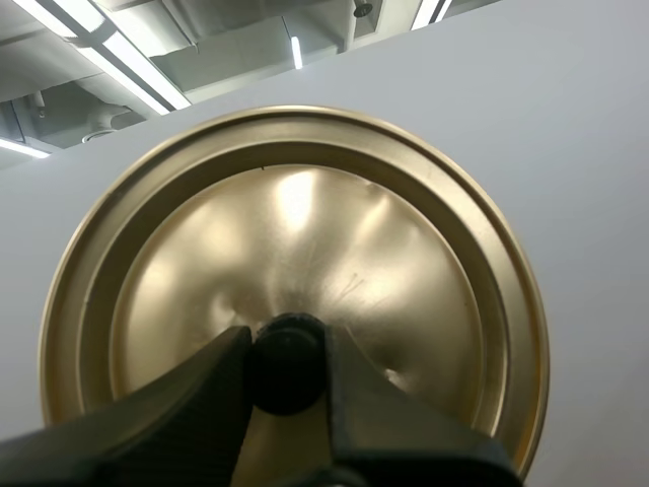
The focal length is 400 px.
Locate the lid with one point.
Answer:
(304,222)

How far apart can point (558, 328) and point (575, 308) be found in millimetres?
30

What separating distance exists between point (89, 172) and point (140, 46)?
2.475 m

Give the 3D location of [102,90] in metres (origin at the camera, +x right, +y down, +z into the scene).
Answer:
(-1.823, -1.210, 3.111)

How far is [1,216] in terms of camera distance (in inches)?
18.69

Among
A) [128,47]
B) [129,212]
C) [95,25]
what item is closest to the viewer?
[129,212]

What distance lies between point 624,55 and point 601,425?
1.416 feet

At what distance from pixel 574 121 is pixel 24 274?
0.677 meters

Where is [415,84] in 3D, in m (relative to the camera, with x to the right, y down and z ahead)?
(0.097, -0.184, 0.457)

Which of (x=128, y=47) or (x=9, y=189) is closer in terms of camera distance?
(x=9, y=189)

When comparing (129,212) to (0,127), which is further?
(0,127)

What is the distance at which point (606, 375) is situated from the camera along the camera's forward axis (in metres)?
0.454

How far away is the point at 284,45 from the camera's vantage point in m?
3.191

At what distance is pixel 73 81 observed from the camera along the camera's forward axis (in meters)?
2.920

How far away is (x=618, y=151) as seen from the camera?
1.477 ft

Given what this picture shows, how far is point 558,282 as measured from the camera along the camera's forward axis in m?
0.451

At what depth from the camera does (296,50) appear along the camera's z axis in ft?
10.947

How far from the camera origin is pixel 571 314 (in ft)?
1.482
